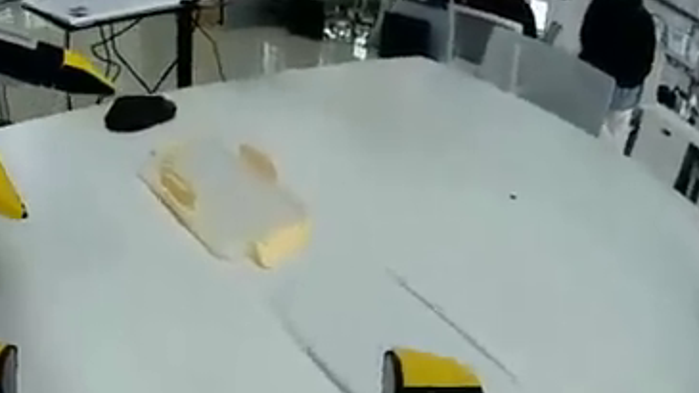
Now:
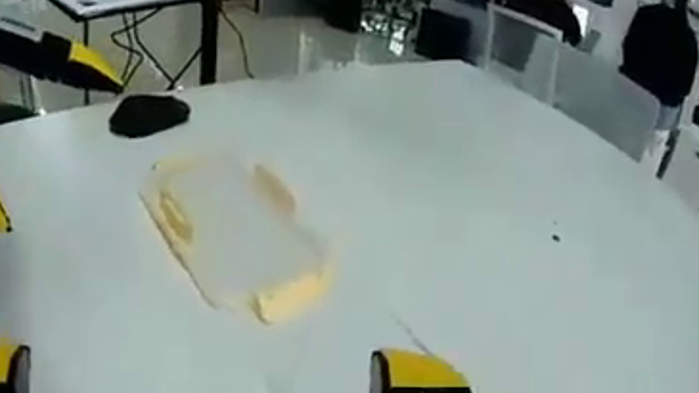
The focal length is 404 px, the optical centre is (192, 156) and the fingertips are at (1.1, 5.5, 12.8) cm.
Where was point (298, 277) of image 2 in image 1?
[285, 228]
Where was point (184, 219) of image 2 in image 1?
[187, 188]
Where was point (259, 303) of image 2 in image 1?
[257, 251]
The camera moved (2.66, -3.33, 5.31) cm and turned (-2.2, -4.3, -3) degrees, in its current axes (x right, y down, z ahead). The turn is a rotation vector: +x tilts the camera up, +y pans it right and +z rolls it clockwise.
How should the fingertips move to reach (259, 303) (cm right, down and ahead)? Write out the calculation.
Match in image 1: (257, 251)
Lens distortion: too large to triangulate
Depth ≈ 26.0 cm
Right of the camera ≈ 4.6 cm
Down from the camera ≈ 10.0 cm
From the fingertips = (right, down, depth) − fingertips = (4.6, 10.0, 26.0) − (1.1, 5.5, 12.8) = (3.5, 4.5, 13.2) cm
If I closed now, would that point be between the fingertips? no
